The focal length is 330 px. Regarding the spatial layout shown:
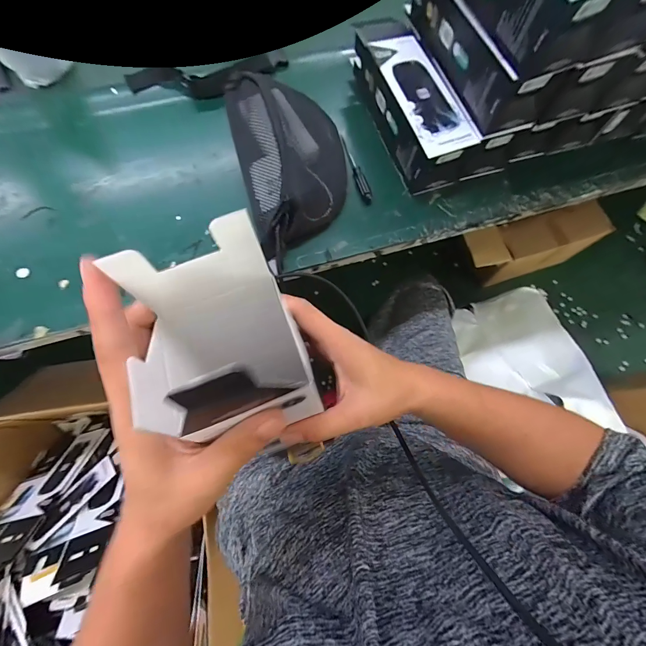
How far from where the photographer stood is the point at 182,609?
0.264m

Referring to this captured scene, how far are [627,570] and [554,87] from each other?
1.567 ft

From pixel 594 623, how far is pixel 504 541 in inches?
2.68

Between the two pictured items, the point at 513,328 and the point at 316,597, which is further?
the point at 513,328

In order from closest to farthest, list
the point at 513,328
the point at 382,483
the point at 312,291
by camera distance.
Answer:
1. the point at 382,483
2. the point at 513,328
3. the point at 312,291

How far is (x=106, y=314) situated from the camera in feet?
0.517

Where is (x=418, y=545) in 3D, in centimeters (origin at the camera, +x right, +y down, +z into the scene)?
(8.2, 19.2, 28.3)

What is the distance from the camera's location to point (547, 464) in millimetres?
295

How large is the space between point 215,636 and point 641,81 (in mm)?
1035

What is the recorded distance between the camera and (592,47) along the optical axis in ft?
1.124

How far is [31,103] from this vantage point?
53.2 centimetres

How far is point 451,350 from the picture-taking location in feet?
1.954

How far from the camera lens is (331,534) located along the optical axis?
0.313 meters

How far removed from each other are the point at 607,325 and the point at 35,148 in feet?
5.725

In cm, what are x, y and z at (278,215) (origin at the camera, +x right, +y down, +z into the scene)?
(-5.6, -13.6, 41.1)

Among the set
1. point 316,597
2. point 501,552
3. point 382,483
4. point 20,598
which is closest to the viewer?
point 501,552

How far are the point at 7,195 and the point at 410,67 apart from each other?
23.42 inches

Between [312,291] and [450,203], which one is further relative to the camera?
[312,291]

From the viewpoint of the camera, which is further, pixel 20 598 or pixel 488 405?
pixel 20 598

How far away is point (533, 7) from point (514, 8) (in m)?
0.024

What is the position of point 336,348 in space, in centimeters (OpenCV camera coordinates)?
(1.0, 1.9, 25.0)

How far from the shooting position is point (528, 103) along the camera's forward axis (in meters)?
0.399

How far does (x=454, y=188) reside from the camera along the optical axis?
0.487 metres
